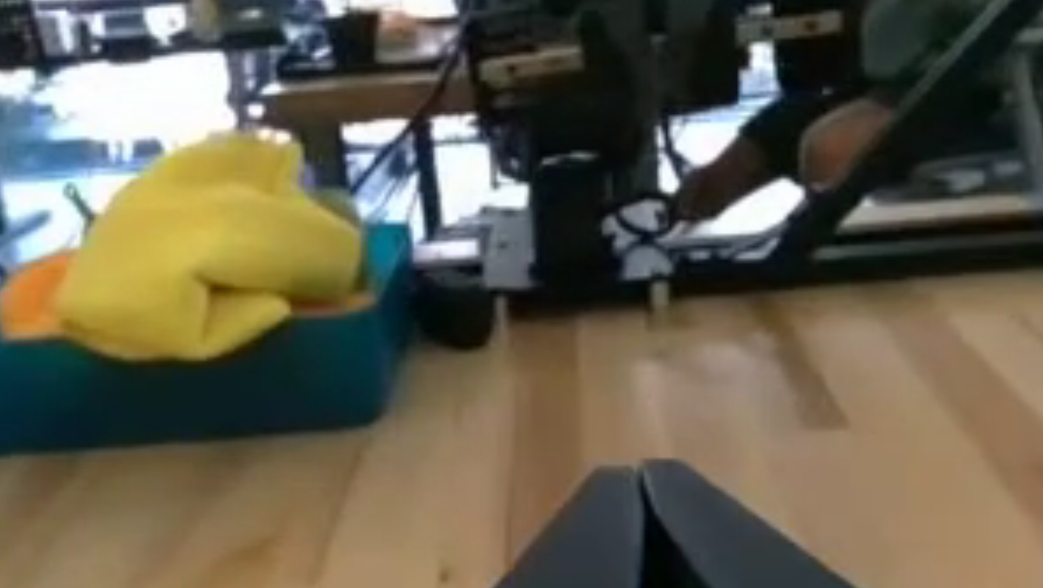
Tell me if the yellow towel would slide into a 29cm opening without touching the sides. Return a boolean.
true
